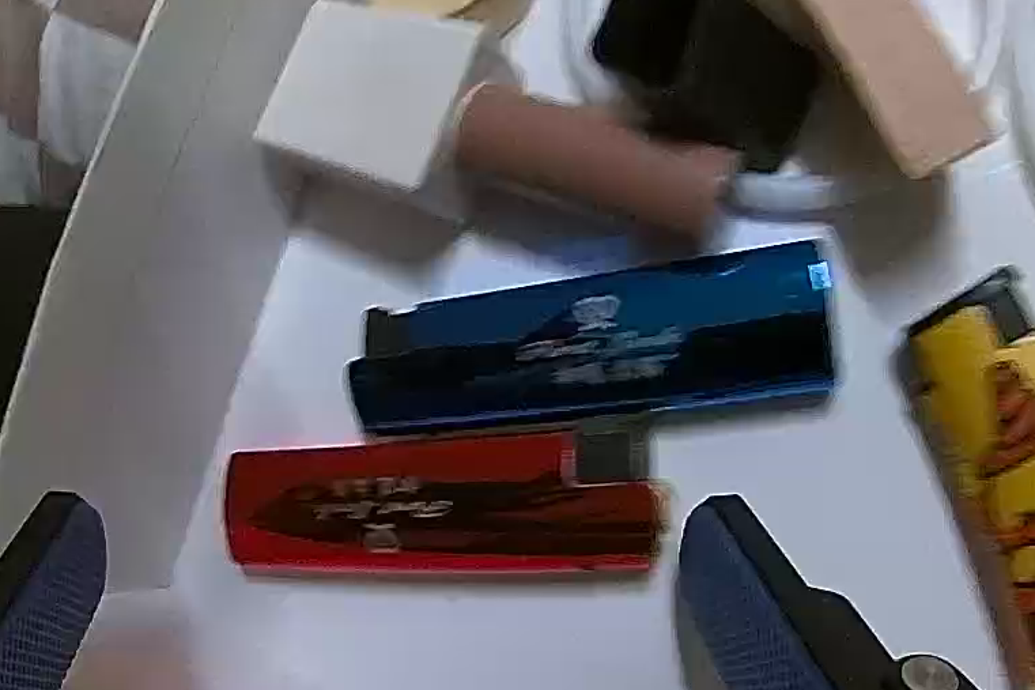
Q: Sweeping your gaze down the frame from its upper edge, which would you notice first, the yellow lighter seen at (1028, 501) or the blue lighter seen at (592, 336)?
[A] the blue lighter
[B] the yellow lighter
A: A
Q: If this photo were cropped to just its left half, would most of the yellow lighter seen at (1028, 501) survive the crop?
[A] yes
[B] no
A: B
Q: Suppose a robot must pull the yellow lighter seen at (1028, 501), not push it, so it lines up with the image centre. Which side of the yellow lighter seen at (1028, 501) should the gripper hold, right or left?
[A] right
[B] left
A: B
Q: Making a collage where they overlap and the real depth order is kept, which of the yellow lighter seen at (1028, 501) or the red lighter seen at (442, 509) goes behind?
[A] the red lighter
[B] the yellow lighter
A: A
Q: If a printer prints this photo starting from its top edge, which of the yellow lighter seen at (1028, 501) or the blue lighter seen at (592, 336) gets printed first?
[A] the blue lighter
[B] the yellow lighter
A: A
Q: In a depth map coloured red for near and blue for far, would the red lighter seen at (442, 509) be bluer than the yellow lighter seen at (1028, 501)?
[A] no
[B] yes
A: B
